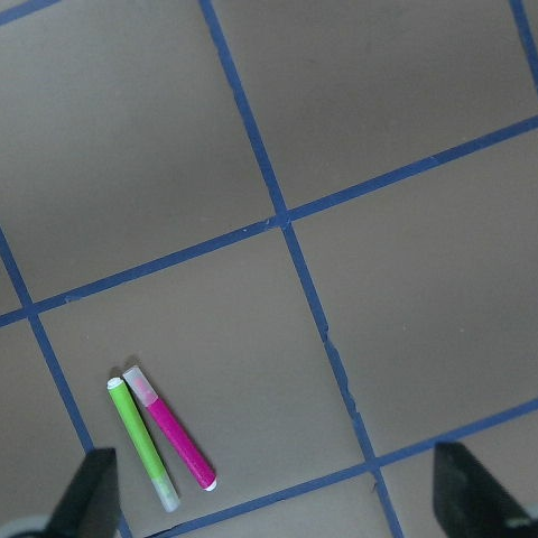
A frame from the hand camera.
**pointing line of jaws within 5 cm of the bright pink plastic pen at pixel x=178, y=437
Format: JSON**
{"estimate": false}

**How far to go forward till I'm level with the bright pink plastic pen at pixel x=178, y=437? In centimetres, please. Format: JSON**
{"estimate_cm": 26.2}

